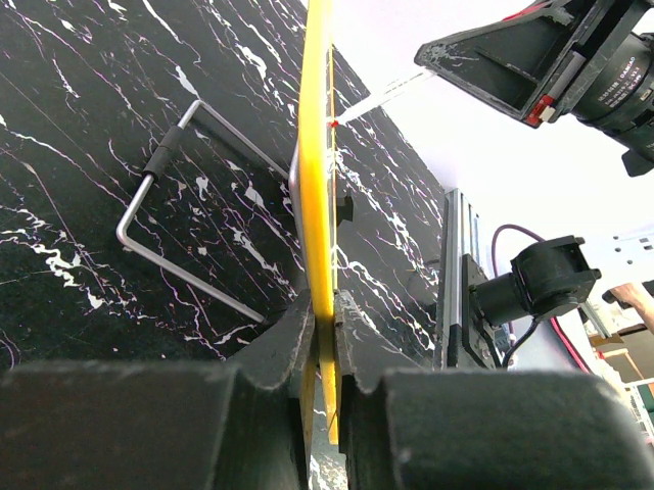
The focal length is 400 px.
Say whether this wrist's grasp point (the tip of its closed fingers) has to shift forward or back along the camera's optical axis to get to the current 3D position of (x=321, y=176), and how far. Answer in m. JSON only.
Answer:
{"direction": "back", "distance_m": 0.065}

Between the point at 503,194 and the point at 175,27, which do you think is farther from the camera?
the point at 503,194

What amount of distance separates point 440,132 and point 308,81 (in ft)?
2.286

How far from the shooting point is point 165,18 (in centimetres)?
33.9

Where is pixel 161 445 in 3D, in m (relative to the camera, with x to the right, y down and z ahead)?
(-0.014, 0.016, 0.032)

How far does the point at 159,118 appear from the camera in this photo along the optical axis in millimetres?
283

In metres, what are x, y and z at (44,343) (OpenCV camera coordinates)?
(-0.125, 0.042, 0.173)

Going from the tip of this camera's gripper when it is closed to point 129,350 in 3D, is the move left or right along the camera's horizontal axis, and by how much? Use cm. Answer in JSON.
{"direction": "left", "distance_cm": 9.8}

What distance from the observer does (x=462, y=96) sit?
68.7 cm

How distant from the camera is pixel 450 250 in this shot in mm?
604

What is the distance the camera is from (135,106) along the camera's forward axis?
272 mm

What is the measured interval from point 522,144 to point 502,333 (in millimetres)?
358

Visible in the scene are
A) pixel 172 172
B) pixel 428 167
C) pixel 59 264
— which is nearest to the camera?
pixel 59 264

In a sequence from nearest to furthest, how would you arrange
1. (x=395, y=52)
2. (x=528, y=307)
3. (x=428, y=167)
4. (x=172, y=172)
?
1. (x=172, y=172)
2. (x=528, y=307)
3. (x=395, y=52)
4. (x=428, y=167)

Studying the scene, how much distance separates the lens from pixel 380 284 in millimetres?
410

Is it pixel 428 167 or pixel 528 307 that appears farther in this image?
pixel 428 167

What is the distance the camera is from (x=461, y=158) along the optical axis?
76.0cm

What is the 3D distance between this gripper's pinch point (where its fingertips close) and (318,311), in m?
0.035

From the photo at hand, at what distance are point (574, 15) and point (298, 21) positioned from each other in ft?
1.370

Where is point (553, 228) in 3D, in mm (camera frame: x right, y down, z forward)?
(470, -43, 826)

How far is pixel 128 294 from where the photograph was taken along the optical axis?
0.692 feet

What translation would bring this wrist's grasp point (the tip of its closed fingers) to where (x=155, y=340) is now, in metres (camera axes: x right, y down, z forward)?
(-0.090, 0.030, 0.062)

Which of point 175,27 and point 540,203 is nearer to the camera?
point 175,27

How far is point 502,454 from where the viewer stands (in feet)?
0.098

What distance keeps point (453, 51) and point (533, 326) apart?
36.9 centimetres

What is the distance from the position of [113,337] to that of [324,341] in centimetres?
12.9

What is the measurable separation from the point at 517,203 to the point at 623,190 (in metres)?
0.186
